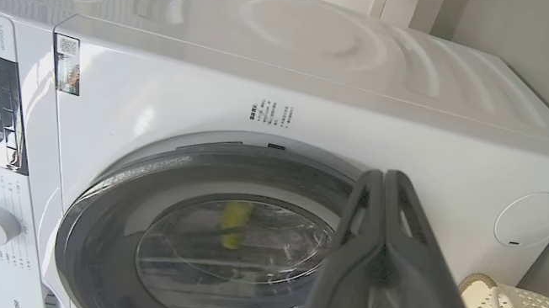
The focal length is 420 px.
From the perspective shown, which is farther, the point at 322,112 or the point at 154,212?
the point at 154,212

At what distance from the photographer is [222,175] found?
476 millimetres

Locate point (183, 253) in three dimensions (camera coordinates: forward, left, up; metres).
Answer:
(0.638, 0.123, -0.138)

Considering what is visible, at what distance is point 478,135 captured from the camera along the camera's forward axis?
0.451m

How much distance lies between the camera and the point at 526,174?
1.540 feet

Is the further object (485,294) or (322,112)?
(485,294)

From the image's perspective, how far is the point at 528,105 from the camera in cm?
54.9

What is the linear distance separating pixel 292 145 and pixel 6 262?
0.447 meters

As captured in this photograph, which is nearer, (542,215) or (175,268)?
(542,215)

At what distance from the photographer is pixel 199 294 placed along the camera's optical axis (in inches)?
27.48

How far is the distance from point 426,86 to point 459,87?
6.0 cm

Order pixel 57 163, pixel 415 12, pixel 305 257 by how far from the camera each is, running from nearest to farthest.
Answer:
pixel 57 163 < pixel 305 257 < pixel 415 12

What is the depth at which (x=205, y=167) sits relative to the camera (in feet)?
1.538

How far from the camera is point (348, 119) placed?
45.2 cm

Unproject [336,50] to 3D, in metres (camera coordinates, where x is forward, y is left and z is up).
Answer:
(0.546, -0.081, 0.139)

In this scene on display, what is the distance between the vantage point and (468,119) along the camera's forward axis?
47.7 centimetres

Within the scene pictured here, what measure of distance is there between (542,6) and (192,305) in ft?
2.622

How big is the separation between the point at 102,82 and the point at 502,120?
1.534 feet

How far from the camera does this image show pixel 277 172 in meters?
0.456

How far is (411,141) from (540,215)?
0.226 meters

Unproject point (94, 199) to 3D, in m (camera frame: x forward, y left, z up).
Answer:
(0.506, 0.189, -0.047)

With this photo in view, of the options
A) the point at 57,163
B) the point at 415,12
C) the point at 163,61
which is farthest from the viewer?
the point at 415,12

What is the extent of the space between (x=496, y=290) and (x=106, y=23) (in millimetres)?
542
